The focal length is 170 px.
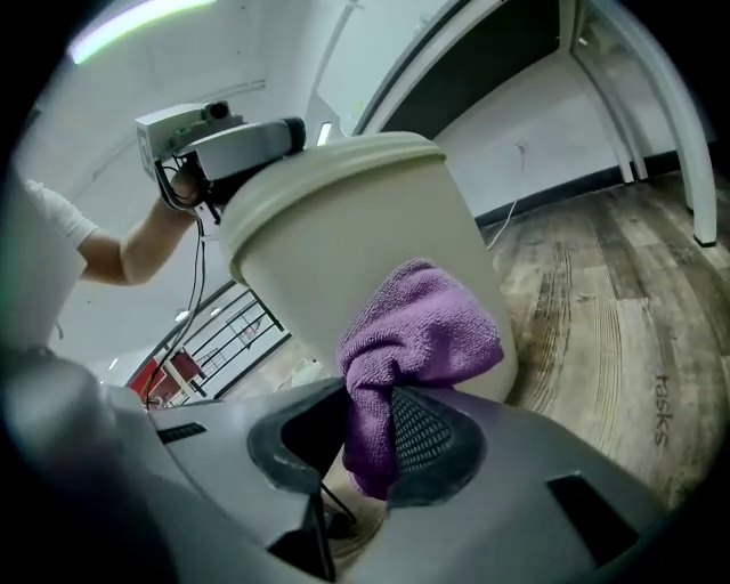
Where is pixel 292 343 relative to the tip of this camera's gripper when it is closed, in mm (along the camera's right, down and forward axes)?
(-752, 445, 1492)

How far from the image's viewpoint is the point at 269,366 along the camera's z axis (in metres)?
1.355

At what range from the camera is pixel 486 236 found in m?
0.918

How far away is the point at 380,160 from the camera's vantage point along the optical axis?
0.111m

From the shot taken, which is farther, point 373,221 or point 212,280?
point 212,280

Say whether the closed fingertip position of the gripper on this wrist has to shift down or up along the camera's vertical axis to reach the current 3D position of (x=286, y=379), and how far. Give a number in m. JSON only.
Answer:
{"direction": "down", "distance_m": 0.435}

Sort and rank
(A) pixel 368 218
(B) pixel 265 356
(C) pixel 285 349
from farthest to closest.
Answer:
(B) pixel 265 356 → (C) pixel 285 349 → (A) pixel 368 218

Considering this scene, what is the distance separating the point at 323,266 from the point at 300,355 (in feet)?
3.936

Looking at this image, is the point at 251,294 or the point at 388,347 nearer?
the point at 388,347

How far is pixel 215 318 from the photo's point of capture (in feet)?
5.895

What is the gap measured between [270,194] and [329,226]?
4.3cm

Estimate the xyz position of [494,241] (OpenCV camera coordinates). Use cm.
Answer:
(66.2, -27.9, 77.0)

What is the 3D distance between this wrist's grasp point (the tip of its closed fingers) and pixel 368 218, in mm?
106

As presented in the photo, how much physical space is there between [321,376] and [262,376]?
0.932 metres

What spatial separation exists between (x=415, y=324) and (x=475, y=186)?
4.432 ft

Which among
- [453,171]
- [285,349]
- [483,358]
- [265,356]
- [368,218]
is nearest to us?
[483,358]

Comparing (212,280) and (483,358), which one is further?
(212,280)

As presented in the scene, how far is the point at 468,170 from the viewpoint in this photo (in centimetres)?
92.1

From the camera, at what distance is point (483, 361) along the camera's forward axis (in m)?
0.093

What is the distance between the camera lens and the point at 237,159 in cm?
7.9

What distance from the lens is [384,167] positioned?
0.116 m

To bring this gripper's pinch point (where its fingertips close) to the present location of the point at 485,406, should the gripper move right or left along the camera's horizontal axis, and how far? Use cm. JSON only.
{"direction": "right", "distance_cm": 5.6}

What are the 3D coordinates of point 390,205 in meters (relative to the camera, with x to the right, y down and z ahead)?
(0.016, -0.066, 0.121)

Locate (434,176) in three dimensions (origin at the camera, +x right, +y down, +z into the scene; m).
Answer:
(0.063, -0.114, 0.141)

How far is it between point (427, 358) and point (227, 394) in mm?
2564

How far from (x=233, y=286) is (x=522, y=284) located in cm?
268.4

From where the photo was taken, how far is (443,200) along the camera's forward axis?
146mm
